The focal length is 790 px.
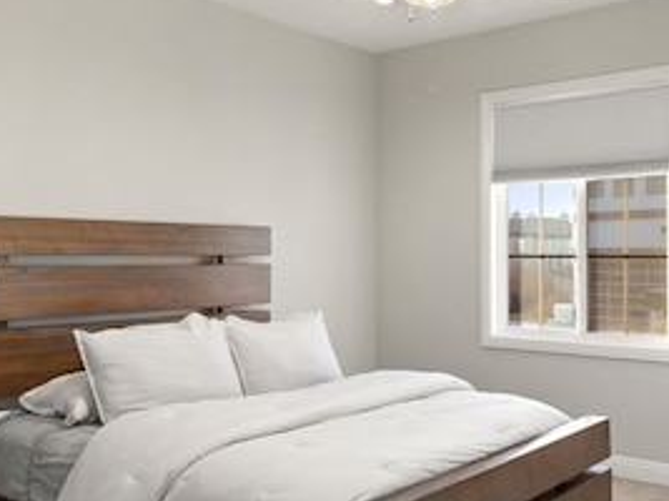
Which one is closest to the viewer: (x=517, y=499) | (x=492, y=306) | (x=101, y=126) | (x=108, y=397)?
(x=517, y=499)

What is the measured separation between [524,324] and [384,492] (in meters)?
2.91

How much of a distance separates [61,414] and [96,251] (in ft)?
2.96

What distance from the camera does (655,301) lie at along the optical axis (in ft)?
14.1

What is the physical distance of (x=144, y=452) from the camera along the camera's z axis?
271 centimetres

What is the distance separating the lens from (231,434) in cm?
271

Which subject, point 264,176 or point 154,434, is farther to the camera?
point 264,176

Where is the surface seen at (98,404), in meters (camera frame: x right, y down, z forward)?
(-0.91, 0.62, 3.33)

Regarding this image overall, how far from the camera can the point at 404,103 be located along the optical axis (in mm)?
5443

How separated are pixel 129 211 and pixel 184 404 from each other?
1377mm

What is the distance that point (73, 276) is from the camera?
3945mm

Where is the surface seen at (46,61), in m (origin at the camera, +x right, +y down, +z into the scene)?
(-1.30, -0.87, 4.01)

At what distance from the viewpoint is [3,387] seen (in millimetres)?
3696

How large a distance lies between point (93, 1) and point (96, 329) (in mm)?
1601

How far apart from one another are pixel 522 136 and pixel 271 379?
2.26 metres

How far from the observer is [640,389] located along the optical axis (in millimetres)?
4225

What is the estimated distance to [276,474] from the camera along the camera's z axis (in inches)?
92.4

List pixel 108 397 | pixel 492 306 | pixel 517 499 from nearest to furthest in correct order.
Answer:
pixel 517 499 → pixel 108 397 → pixel 492 306

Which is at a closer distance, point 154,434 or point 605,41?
point 154,434

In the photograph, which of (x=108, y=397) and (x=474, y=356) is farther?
(x=474, y=356)

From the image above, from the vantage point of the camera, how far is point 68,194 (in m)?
4.07

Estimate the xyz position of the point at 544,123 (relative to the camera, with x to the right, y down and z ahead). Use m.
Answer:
(1.30, -0.78, 4.74)

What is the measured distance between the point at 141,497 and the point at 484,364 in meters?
2.85
